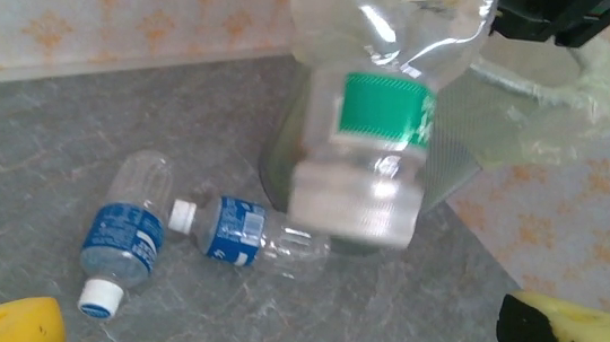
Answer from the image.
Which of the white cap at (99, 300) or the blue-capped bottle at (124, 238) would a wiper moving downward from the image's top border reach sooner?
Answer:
the blue-capped bottle
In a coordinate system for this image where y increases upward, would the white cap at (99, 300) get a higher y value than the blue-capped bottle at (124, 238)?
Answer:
no
